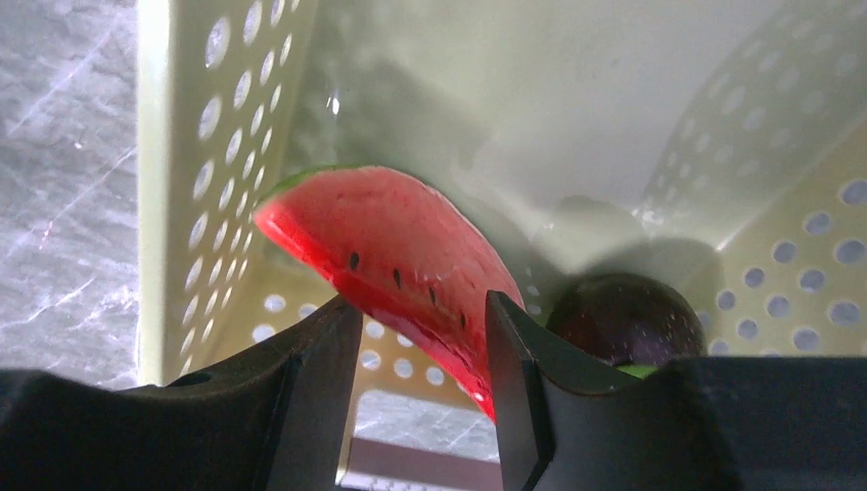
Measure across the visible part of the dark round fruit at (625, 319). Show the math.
Actual span: about 5.9 cm
Edges: (549, 318), (699, 321)
Span in pixels = sqrt((699 - 549)^2 + (321 - 318)^2) = 150 px
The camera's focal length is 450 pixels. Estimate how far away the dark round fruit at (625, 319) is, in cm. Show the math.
Distance from the camera = focal length * actual span / span in pixels = 450 * 5.9 / 150 = 17.7 cm
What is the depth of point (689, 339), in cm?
17.1
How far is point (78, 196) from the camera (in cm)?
17.7
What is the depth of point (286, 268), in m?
0.196
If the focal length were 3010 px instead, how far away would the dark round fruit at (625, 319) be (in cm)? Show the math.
Distance from the camera = focal length * actual span / span in pixels = 3010 * 5.9 / 150 = 118.4 cm
